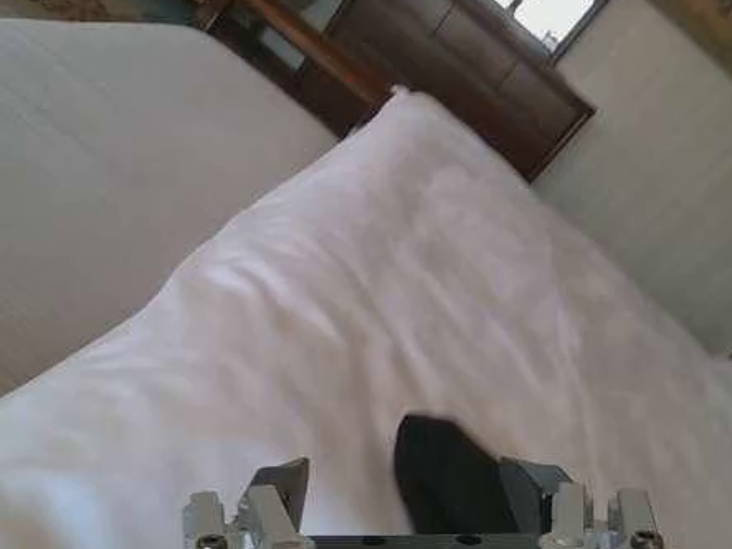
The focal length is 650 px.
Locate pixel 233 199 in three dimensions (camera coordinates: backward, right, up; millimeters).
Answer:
(-900, -179, 100)

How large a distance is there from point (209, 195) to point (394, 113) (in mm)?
579

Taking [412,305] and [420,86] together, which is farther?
[420,86]

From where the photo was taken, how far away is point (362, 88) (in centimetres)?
152.9

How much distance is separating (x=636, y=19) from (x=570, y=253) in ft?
7.968

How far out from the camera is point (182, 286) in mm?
405

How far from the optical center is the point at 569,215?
3.423 metres

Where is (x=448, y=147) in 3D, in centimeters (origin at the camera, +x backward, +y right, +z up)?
(-121.4, 15.2, 22.9)

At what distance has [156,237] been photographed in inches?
27.81

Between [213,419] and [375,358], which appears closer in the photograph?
[213,419]

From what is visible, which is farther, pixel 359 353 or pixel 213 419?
pixel 359 353

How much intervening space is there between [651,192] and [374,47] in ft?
5.165

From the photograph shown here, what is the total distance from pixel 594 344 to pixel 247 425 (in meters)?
0.582

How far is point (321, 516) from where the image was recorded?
0.275 metres

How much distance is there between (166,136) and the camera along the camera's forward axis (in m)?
0.911

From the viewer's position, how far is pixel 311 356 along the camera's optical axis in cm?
36.3

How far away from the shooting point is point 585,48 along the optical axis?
316.8cm
